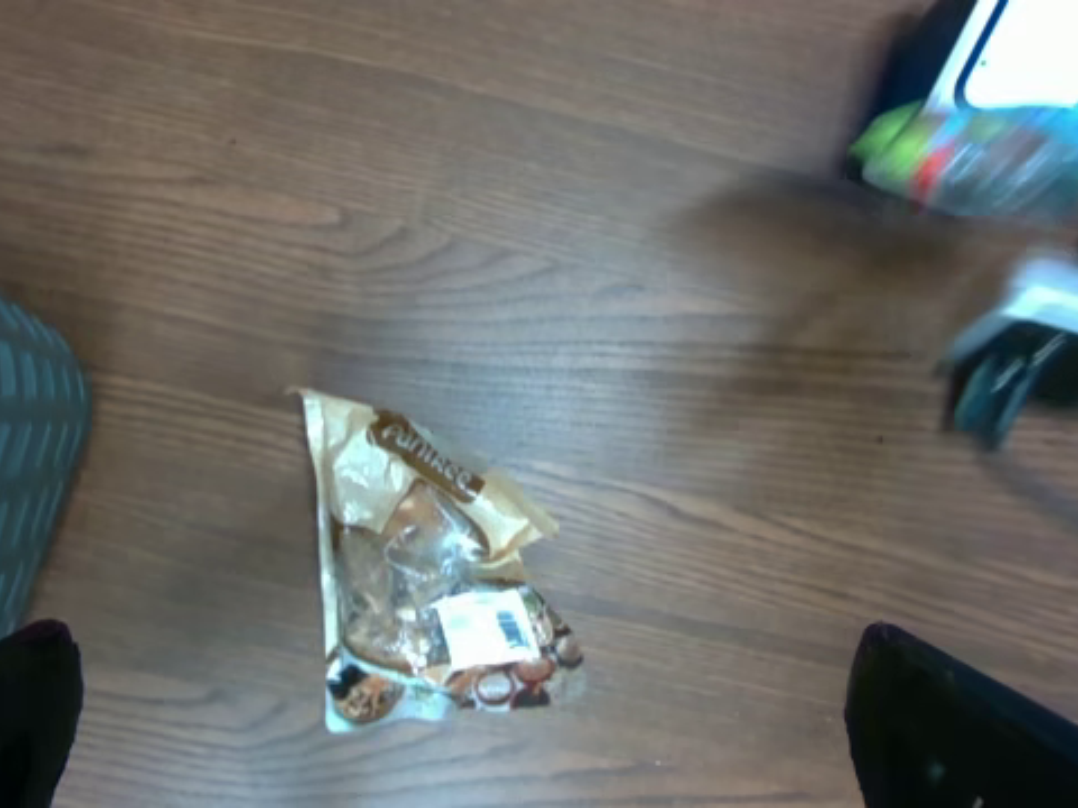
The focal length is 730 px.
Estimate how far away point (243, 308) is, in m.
0.42
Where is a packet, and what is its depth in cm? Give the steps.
Pixel: (448, 640)
Edges: (431, 436), (455, 711)
Size in the image = √((455 - 431)² + (711 - 436)²) = 276 px
Real size ≈ 16.2 cm
Depth = focal length · real size / size in the image = 730 · 16.2 / 276 = 42.8 cm
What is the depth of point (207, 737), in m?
0.41
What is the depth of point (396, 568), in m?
0.42
